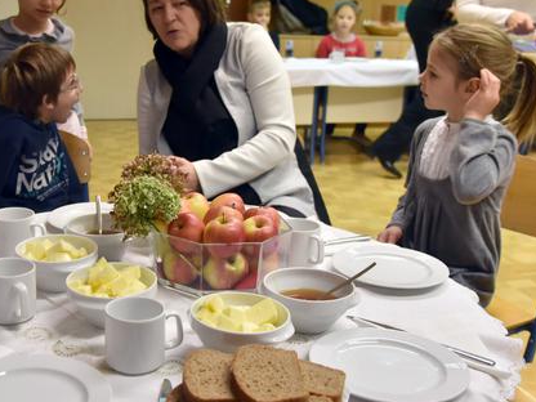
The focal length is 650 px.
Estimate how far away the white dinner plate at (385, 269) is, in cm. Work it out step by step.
Edge pixels: (331, 256), (448, 278)
Physical span across the view ≈ 24.0 cm
Span in the image = √((448 − 331)² + (278 − 256)²) = 119 px
Depth = focal length × physical span ÷ span in the image = 650 × 24.0 ÷ 119 = 131.1 cm
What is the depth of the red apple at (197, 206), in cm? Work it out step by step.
Edge pixels: (181, 199), (208, 210)
Physical span across the view ≈ 5.8 cm
Span in the image = √((208 − 181)² + (210 − 199)²) = 29 px
Depth = focal length × physical span ÷ span in the image = 650 × 5.8 ÷ 29 = 130.0 cm
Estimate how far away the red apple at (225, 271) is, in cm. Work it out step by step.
Edge pixels: (203, 270), (248, 270)
Physical span across the view ≈ 7.8 cm
Span in the image = 248 − 203 = 45 px
Depth = focal length × physical span ÷ span in the image = 650 × 7.8 ÷ 45 = 112.7 cm
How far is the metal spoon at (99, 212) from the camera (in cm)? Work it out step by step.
Edge pixels: (97, 194), (99, 234)
Physical span across the view ≈ 8.2 cm
Span in the image = √((99 − 97)² + (234 − 194)²) = 40 px
Depth = focal length × physical span ÷ span in the image = 650 × 8.2 ÷ 40 = 133.2 cm
